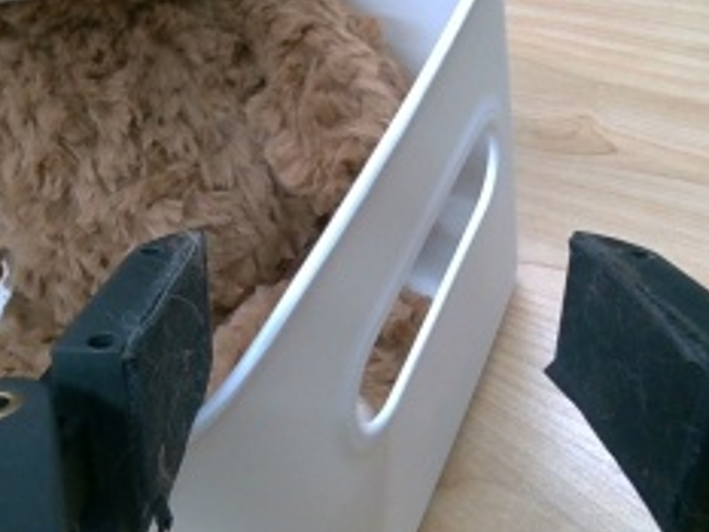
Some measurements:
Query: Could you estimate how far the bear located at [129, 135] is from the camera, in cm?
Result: 19.0
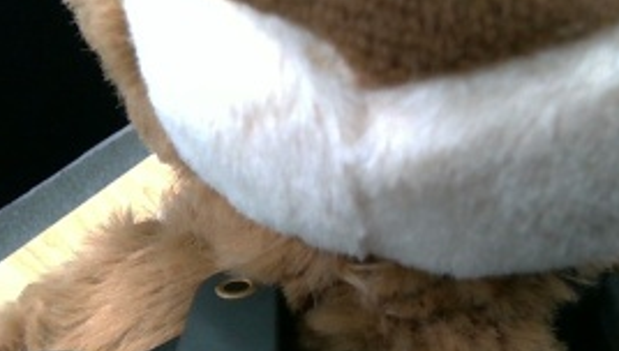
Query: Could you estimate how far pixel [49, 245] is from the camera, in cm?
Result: 46.4
